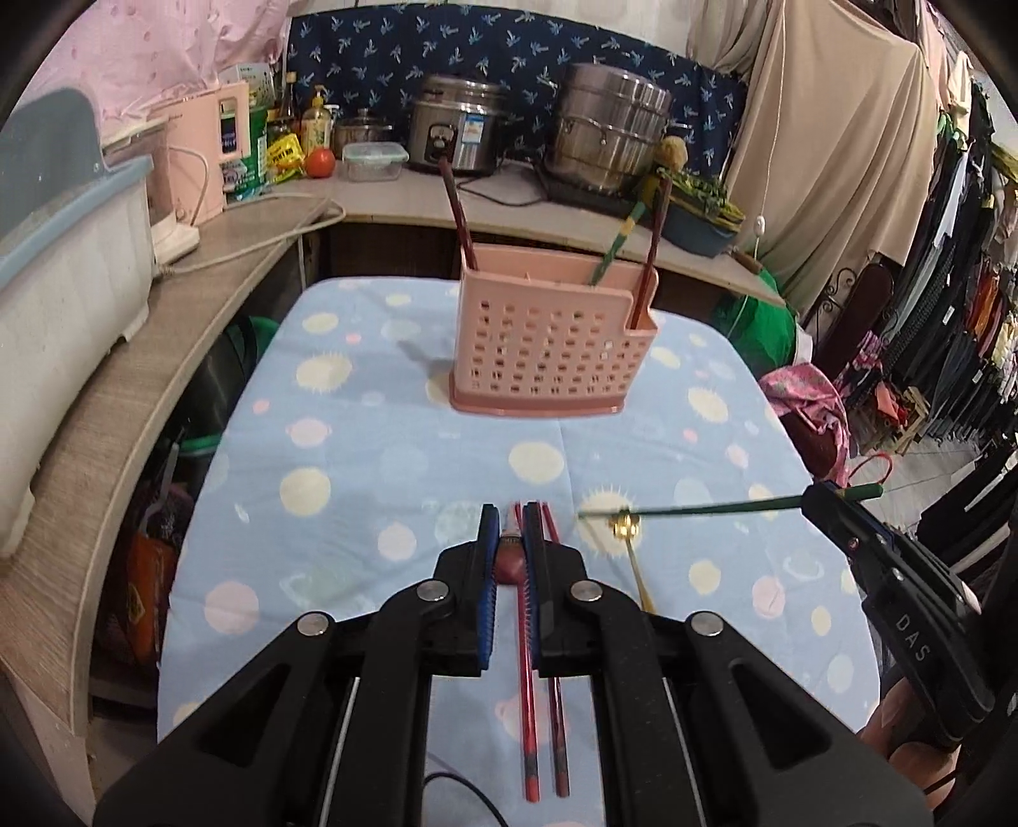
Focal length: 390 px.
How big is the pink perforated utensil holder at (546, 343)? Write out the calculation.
Physical size ≈ 16.1 cm
Edges: (547, 416), (565, 252)
Size in the image = sqrt((565 - 547)^2 + (416 - 252)^2) = 165 px
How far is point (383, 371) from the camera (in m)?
0.397
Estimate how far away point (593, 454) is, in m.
0.369
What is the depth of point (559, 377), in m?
0.361
